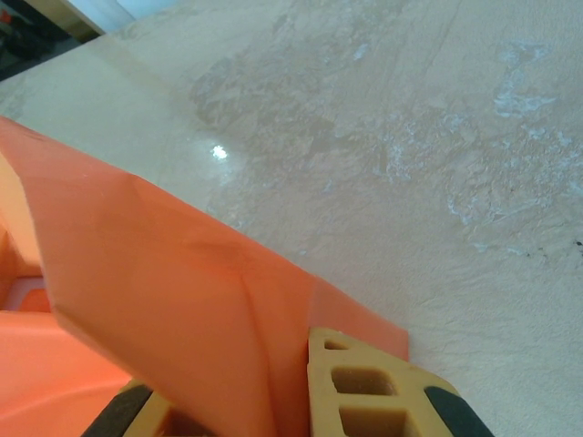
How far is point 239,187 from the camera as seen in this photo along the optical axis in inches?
11.99

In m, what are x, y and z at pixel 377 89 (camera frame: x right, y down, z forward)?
(0.068, -0.097, 0.274)

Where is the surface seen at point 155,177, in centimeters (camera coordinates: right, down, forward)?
(-13.3, -3.9, 35.5)

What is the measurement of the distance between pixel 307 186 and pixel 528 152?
14.5 centimetres

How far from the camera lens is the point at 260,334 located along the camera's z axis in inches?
3.01

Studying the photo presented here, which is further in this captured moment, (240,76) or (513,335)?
(240,76)

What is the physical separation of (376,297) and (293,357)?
0.164 m

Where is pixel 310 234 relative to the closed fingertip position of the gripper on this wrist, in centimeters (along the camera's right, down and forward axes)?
(1.4, -2.1, 16.9)

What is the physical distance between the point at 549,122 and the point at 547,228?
0.067 m

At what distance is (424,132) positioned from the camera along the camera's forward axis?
24.7 centimetres

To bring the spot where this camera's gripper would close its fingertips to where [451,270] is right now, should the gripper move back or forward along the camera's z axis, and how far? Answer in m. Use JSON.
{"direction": "forward", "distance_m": 0.121}

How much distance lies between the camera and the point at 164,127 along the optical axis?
0.371m

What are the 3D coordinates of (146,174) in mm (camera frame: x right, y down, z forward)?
(-145, -42, 362)

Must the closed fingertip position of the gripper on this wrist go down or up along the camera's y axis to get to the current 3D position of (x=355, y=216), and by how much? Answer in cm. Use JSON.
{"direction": "up", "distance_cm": 3.4}

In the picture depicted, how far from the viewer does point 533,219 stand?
204 mm

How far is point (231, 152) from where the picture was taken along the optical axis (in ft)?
1.049

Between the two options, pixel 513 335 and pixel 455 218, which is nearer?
pixel 513 335

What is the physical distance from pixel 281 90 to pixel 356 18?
0.087m

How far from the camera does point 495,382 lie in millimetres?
189

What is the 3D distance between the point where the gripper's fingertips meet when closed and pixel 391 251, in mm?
155

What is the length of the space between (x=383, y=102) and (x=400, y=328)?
0.531 ft

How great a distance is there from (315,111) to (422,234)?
133mm

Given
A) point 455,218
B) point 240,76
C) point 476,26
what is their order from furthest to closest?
1. point 240,76
2. point 476,26
3. point 455,218

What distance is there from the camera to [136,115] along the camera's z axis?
1.311ft

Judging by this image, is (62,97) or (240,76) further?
(62,97)

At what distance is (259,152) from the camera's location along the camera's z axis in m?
0.306

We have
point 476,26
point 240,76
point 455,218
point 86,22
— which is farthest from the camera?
point 86,22
